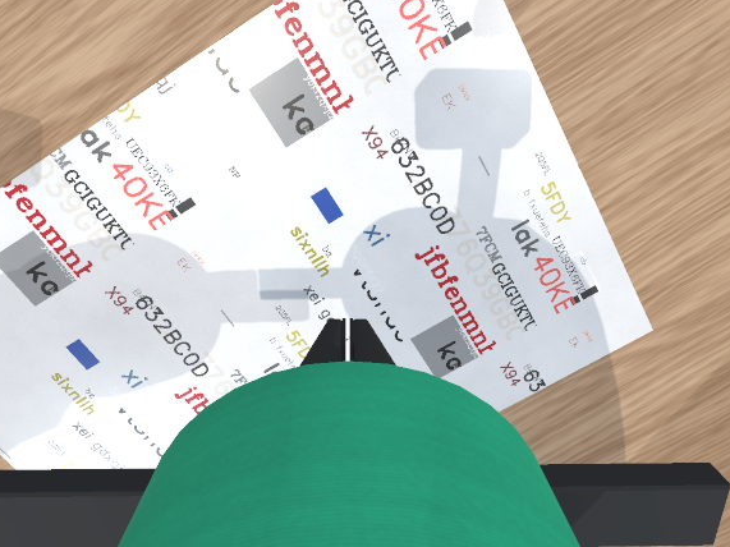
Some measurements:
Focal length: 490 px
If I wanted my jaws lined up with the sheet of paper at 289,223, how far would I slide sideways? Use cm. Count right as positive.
-2.4
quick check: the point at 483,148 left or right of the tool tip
right
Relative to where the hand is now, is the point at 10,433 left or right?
left
